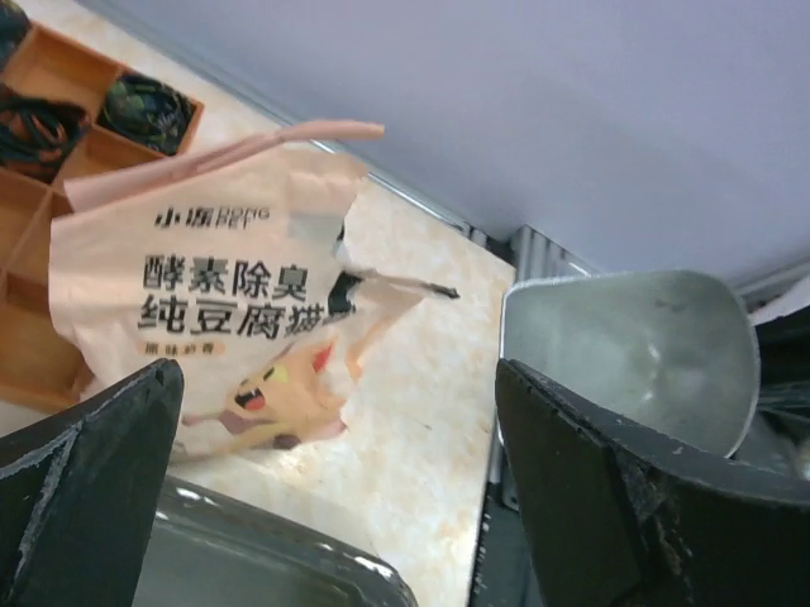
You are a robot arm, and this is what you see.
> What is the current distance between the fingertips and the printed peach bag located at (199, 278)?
Distance is 20.9 cm.
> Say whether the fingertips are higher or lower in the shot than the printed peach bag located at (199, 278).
In the shot, the fingertips appear lower than the printed peach bag located at (199, 278).
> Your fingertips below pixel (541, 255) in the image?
Yes.
